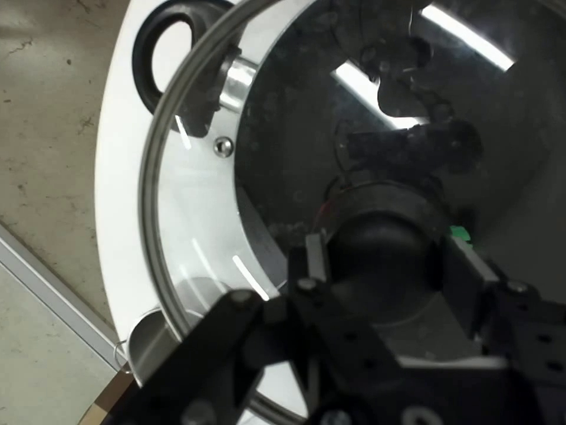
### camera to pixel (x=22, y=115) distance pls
It's 122.8 cm away.

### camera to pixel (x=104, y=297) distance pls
It's 136.6 cm away.

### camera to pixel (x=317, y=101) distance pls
It's 20.7 cm away.

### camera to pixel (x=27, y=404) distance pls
It's 153.2 cm away.

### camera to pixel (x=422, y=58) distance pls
It's 19.3 cm away.

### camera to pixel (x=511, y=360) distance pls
It's 9.3 cm away.

